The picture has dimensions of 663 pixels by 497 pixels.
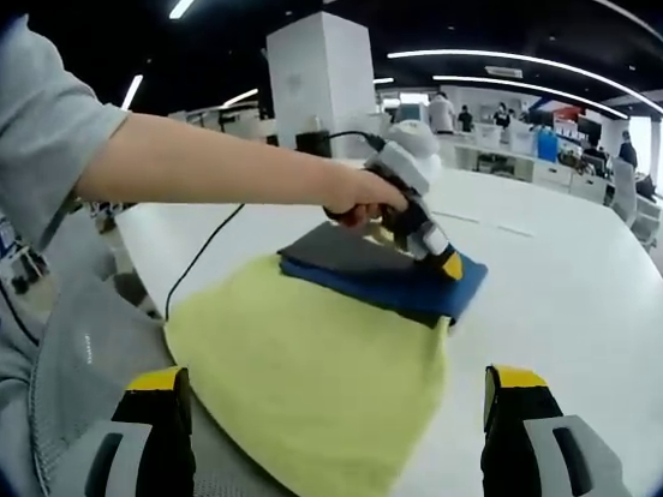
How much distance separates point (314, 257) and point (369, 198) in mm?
195

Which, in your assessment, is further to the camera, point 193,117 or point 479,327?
point 193,117

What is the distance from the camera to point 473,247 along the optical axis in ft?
1.374

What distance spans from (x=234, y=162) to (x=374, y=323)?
0.230 meters

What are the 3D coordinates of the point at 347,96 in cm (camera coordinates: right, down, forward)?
(19.1, -190.7, 277.9)

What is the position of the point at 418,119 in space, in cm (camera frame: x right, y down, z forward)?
(84.0, -127.4, 216.1)

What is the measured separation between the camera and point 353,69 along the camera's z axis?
8.904 feet

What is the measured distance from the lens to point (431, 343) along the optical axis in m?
0.246

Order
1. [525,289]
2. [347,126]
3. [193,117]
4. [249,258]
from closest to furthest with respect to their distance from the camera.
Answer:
[525,289] → [249,258] → [347,126] → [193,117]

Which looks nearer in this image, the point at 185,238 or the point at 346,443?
the point at 346,443

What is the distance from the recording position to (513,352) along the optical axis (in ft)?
0.699

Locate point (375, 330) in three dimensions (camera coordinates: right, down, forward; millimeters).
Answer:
(50, 94, 279)

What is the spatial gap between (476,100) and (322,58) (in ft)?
15.375

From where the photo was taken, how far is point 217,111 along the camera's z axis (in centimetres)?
526.0

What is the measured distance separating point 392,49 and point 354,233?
5.586m

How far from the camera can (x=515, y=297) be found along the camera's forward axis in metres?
0.289

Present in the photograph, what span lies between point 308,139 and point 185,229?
240.2 centimetres

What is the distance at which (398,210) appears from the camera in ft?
0.852

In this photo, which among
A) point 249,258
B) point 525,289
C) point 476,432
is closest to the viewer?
point 476,432

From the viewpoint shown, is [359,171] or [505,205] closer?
[359,171]

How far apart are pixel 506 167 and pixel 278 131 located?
13.375 feet

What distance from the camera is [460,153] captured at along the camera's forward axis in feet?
7.556

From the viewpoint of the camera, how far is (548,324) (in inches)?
9.05
